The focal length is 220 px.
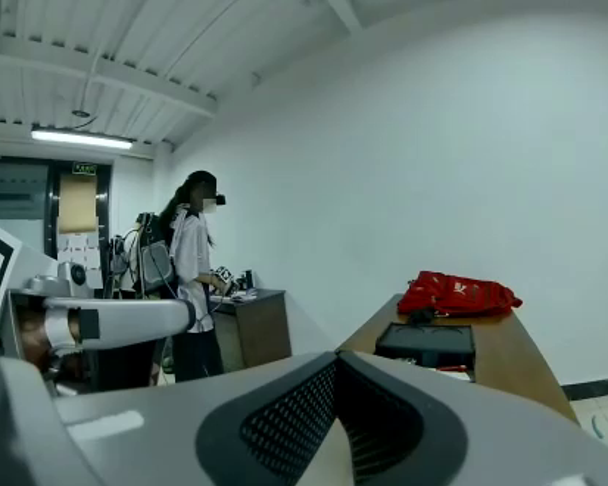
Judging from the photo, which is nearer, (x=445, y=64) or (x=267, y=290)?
(x=445, y=64)

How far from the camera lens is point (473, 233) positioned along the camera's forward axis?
964mm

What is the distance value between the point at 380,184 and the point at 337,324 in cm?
100.1

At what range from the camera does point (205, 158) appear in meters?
2.59

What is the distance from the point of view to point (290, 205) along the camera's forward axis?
5.704ft

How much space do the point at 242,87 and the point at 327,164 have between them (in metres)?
1.56

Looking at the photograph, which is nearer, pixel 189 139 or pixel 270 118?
pixel 270 118

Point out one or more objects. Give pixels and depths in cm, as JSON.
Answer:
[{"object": "box", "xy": [426, 345], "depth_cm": 44.8}]

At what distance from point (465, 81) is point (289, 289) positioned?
6.207ft

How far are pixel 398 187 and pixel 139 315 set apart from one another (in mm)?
1327

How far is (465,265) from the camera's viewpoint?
0.99 metres

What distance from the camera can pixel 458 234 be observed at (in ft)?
3.33

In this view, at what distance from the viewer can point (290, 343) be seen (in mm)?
1818

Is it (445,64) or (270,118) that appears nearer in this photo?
(445,64)

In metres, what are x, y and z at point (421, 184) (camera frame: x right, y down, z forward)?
(0.660, -0.339, 1.131)

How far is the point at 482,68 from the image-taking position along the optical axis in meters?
0.84

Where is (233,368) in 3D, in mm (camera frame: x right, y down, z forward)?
(-569, 958, 1574)

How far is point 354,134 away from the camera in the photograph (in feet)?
4.53
